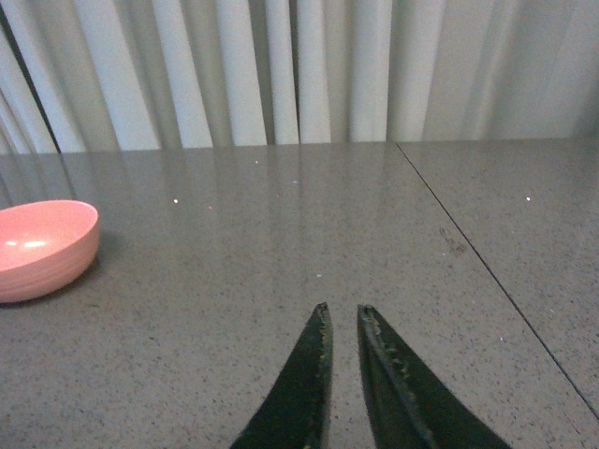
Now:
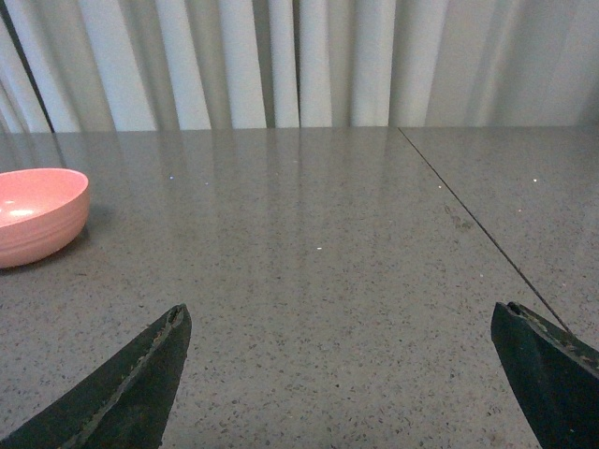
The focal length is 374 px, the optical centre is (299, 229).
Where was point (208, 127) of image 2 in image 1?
[210, 145]
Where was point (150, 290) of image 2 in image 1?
[159, 321]
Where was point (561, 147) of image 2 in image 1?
[555, 161]
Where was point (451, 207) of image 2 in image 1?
[446, 229]
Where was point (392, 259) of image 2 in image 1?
[389, 286]
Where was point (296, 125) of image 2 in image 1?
[296, 142]
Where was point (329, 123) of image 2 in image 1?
[328, 139]
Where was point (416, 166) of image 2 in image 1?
[413, 185]
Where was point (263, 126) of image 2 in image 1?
[263, 143]
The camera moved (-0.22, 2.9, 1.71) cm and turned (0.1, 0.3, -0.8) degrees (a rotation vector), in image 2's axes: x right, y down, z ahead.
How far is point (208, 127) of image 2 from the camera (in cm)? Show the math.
Match in image 1: (210, 145)
Lens distortion: small
Without the rotation = (210, 145) rotated by (-0.1, -0.3, 0.8) degrees = (209, 144)
Parallax in y = 144 − 127 = 17 px
Pixels from centre = 144 − 229 = -85 px
Depth = (focal length × move down − pixels from centre × move ahead) / parallax = (374 × 2.9 − (-85) × 1.71) / 17 = (1084.6 − (-145.35)) / 17 = 1229.95 / 17 = 72.4 cm
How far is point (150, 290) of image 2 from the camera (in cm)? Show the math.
Match in image 1: (159, 321)
Lens distortion: small
Without the rotation = (159, 321) rotated by (-0.1, -0.3, 0.8) degrees = (155, 320)
Parallax in y = 320 − 290 = 30 px
Pixels from centre = 320 − 229 = 91 px
Depth = (focal length × move down − pixels from centre × move ahead) / parallax = (374 × 2.9 − 91 × 1.71) / 30 = (1084.6 − 155.61) / 30 = 928.99 / 30 = 31.0 cm
